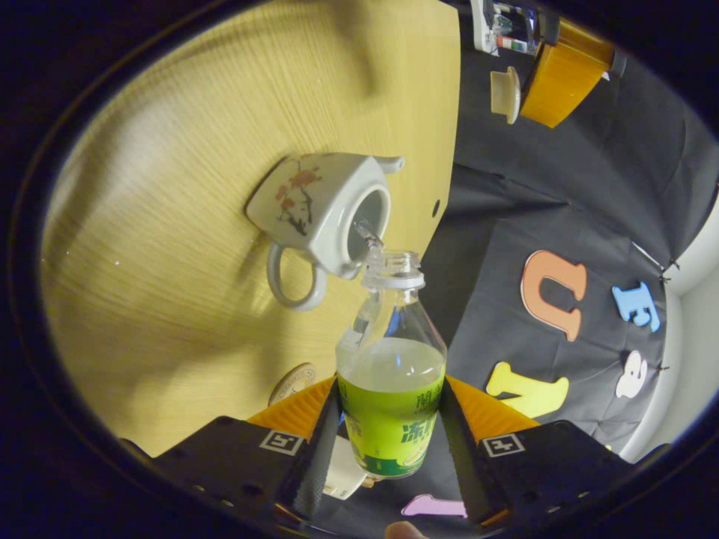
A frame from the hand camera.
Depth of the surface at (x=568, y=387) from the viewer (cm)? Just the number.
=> 44.9
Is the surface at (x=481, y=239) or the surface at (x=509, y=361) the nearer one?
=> surface at (x=509, y=361)
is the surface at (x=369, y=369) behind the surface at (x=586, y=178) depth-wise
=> no
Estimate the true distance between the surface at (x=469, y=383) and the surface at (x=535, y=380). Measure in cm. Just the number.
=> 22.5
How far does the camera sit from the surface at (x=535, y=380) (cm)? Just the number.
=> 49.3
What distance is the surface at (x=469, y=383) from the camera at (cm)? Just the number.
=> 52.9
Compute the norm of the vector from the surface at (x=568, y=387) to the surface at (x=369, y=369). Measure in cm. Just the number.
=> 82.6
